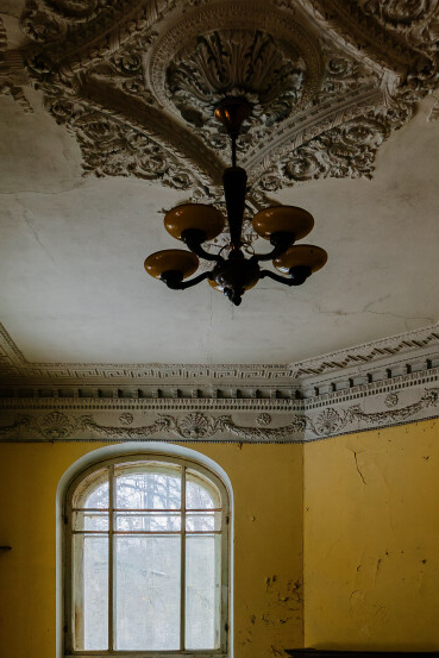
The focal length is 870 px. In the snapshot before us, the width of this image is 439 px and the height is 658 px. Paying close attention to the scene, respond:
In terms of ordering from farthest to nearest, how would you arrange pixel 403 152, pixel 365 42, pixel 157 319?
pixel 157 319, pixel 403 152, pixel 365 42

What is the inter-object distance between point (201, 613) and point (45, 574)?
1470mm

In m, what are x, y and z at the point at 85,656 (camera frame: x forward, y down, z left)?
(7.61, 2.97, 1.22)

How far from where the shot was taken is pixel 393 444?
724 centimetres

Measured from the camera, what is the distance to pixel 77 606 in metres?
7.73

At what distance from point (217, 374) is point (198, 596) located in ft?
6.74

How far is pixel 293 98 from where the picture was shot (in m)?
3.57

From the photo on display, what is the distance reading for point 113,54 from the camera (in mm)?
3267

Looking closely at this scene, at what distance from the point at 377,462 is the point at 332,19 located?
4840mm

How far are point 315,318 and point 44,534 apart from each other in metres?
3.25

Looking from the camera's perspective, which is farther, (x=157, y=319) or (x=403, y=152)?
(x=157, y=319)

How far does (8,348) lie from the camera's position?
6.97 meters

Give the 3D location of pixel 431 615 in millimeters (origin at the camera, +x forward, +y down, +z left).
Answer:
(6727, 2261, -1665)

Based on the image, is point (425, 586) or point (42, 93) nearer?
point (42, 93)

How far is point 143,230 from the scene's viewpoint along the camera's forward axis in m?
4.83

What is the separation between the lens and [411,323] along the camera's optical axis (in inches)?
256

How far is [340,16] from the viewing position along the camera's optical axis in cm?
309

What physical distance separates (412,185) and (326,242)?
0.78 metres

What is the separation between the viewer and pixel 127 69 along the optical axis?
11.1 feet

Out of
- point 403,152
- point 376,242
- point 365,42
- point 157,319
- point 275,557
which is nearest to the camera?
point 365,42

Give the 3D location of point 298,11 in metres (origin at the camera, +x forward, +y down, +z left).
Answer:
(3.09, -1.07, -0.26)

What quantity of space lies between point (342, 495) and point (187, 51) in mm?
5074

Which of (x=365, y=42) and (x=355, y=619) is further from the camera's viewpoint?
(x=355, y=619)
